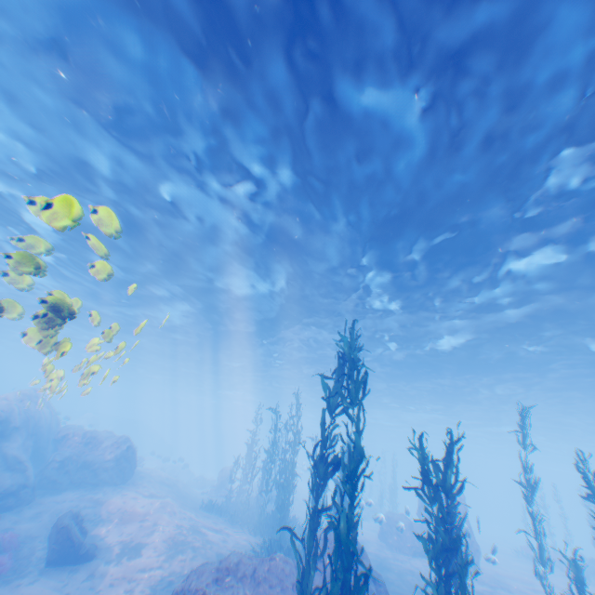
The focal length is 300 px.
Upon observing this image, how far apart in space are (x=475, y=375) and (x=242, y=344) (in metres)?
20.5

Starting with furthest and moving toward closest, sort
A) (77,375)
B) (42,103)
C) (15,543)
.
(77,375)
(15,543)
(42,103)

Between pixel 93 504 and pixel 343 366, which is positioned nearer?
pixel 343 366

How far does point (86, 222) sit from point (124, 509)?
14.8 metres

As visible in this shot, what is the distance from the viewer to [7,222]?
16.6m

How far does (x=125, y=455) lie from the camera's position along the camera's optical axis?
65.1 ft

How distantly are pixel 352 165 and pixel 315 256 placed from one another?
5322mm

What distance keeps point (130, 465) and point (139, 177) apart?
18.7 m

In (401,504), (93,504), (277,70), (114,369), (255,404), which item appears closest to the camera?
(277,70)

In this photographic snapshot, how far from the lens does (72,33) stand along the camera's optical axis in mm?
8117

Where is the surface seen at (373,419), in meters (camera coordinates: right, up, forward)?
(12.79, -20.64, 50.22)

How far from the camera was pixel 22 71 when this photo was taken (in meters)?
9.23

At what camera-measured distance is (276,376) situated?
35.8 m

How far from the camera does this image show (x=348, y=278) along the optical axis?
16.0 metres

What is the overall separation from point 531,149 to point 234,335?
22.7 meters

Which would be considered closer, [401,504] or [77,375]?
[77,375]

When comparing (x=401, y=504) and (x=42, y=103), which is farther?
(x=401, y=504)

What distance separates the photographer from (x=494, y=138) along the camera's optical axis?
8.70 m

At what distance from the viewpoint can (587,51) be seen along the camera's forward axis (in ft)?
22.2

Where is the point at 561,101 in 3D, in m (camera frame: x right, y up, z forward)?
(6.81, 5.04, 7.66)

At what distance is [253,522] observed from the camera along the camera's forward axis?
18.1 metres

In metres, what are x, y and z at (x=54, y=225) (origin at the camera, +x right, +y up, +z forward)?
(-3.07, 0.91, 3.75)

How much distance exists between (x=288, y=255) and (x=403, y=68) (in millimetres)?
8903
